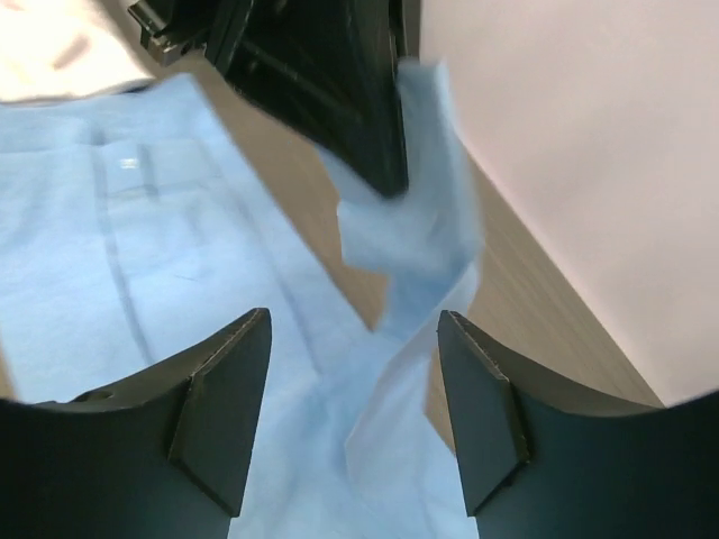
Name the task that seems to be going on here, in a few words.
Handling or folding a garment
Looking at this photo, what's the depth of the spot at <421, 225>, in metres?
0.173
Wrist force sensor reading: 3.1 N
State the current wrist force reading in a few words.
3.1 N
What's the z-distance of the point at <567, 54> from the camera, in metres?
0.449
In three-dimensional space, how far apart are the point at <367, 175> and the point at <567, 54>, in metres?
0.402
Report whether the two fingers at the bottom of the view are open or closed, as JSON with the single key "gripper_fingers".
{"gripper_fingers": "open"}
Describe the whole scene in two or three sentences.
A light blue garment is spread over a brown surface, with part of it lifted up near a black gripper at the top. Two dark gripper fingers reach in from the bottom corners. A pale beige cloth-like item is at the top left, and a plain whitish surface fills the upper right.
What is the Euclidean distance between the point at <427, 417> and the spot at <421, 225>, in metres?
0.267
